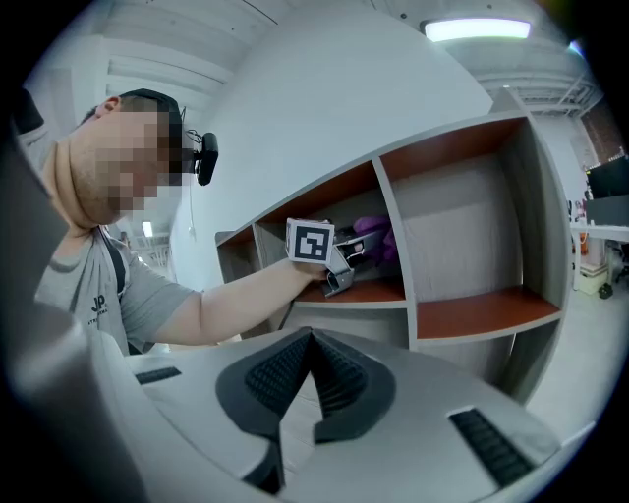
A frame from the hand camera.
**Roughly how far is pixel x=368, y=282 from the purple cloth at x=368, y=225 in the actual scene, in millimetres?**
133mm

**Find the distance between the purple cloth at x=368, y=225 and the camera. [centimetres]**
25.8cm

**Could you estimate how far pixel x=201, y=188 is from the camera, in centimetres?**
100.0cm

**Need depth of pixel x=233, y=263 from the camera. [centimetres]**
57.7cm

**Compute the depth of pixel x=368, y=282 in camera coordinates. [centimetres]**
31.8cm

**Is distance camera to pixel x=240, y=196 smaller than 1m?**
yes

